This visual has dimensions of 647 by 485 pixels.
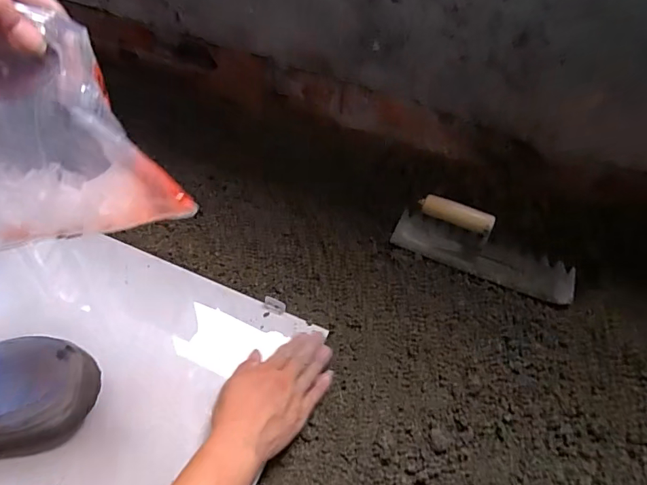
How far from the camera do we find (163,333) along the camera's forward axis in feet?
1.84

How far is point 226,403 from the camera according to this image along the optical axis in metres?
0.45

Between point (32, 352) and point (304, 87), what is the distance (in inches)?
24.19

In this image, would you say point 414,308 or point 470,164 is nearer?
point 414,308

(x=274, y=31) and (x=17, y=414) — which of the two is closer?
(x=17, y=414)

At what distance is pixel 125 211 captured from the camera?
34.5 centimetres

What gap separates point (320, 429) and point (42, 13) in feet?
1.49

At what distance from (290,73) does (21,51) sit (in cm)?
59.8

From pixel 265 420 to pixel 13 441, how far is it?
0.816ft

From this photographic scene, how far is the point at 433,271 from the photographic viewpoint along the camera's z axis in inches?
25.94

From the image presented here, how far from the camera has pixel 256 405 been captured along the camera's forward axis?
1.491 ft

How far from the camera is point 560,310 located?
2.055 feet

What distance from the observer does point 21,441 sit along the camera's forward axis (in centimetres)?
43.8

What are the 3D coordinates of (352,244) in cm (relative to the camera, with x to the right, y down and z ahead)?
(4.5, 0.4, 68.3)

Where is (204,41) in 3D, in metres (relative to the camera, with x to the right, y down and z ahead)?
(-0.227, -0.384, 0.839)

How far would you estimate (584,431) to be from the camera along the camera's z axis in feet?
1.72

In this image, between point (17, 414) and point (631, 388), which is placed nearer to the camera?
point (17, 414)

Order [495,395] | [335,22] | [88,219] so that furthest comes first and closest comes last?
1. [335,22]
2. [495,395]
3. [88,219]

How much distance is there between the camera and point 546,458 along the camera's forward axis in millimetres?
499

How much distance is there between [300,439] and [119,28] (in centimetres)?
87.8

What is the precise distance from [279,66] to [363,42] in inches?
6.81

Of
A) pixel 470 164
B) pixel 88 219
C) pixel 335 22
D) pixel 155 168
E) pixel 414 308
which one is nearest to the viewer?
pixel 155 168

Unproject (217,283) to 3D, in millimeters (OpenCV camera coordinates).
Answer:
(-149, 58, 615)
